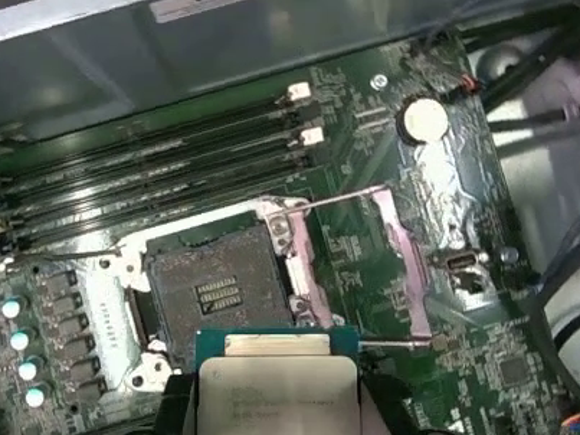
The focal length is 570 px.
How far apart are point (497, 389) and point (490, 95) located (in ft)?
0.455

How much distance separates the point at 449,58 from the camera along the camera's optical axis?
10.68 inches

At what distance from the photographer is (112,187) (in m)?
0.258

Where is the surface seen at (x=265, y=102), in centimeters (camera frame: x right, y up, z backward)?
(-1.1, 5.3, -26.1)

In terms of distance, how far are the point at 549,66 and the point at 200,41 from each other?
0.628 feet

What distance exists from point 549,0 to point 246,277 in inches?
7.81

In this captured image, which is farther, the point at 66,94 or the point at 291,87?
the point at 291,87

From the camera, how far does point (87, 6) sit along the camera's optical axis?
113mm

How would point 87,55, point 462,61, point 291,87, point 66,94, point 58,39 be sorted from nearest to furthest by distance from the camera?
point 58,39, point 87,55, point 66,94, point 291,87, point 462,61

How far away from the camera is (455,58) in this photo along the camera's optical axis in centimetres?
27.2

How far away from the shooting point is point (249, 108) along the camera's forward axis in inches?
10.28

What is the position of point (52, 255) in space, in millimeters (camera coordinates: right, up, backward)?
(-110, -18, -258)

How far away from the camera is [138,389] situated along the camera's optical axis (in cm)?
26.2

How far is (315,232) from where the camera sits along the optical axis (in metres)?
0.268

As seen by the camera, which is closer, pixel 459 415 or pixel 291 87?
pixel 291 87

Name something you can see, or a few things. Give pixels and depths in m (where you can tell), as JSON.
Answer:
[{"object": "cpu cover", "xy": [410, 265], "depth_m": 0.271}, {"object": "thin wire lever", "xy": [393, 343]}]

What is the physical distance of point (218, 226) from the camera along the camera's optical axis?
10.31 inches

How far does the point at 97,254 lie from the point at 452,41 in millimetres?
193
